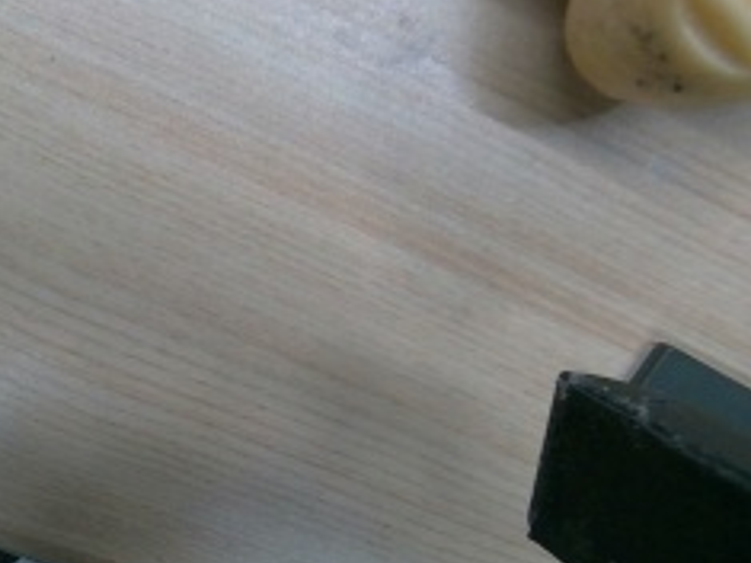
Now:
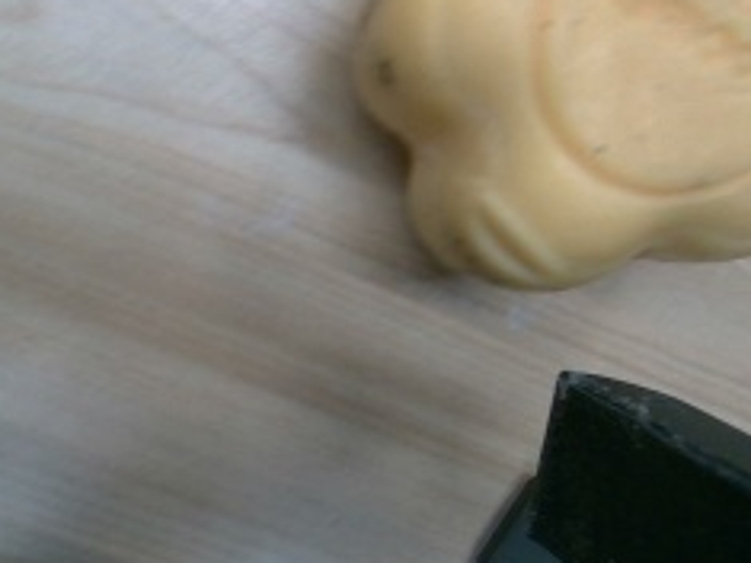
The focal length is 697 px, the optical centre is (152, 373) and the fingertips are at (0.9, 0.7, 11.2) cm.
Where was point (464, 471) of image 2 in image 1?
[586, 336]
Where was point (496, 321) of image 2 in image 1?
[634, 173]
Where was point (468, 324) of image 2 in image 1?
[604, 175]
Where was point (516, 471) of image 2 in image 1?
[639, 339]
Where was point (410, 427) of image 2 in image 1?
[536, 288]
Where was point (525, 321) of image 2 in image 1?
[664, 173]
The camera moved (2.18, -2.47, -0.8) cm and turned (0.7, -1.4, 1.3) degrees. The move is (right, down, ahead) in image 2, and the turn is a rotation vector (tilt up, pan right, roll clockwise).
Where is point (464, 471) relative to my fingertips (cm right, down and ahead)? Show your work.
Match in image 1: (586, 336)
Lens distortion: small
With the camera's turn undone = (586, 336) rotated by (-0.7, 1.4, -1.3) degrees = (609, 334)
Shift in x = 609 - 464 = 145 px
Pixels from centre = 609 - 152 = 457 px
Depth = (focal length · move right - pixels from centre · move ahead) / shift = (697 · 2.18 - 457 · (-0.8)) / 145 = (1519.46 - (-365.6)) / 145 = 1885.06 / 145 = 13.0 cm
Right of the camera = (x - centre x) · depth / focal length = (464 - 152) · 13.0 / 697 = 5.8 cm
Down from the camera = (y - centre y) · depth / focal length = (471 - 373) · 13.0 / 697 = 1.8 cm
Offset = (right, down, depth) - fingertips = (5.8, 1.8, 13.0) - (0.9, 0.7, 11.2) = (4.9, 1.1, 1.8) cm
Between the fingers? no
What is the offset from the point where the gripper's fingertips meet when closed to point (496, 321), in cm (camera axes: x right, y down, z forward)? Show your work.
Match in image 1: (634, 173)
Lens distortion: small
With the camera's turn undone = (634, 173) rotated by (-0.7, 1.4, -1.3) degrees = (653, 168)
Shift in x = 653 - 496 = 157 px
Pixels from centre = 653 - 152 = 501 px
Depth = (focal length · move right - pixels from centre · move ahead) / shift = (697 · 2.18 - 501 · (-0.8)) / 157 = (1519.46 - (-400.8)) / 157 = 1920.26 / 157 = 12.2 cm
Right of the camera = (x - centre x) · depth / focal length = (496 - 152) · 12.2 / 697 = 6.0 cm
Down from the camera = (y - centre y) · depth / focal length = (321 - 373) · 12.2 / 697 = -0.9 cm
Offset = (right, down, depth) - fingertips = (6.0, -0.9, 12.2) - (0.9, 0.7, 11.2) = (5.1, -1.6, 1.0) cm
Between the fingers? no
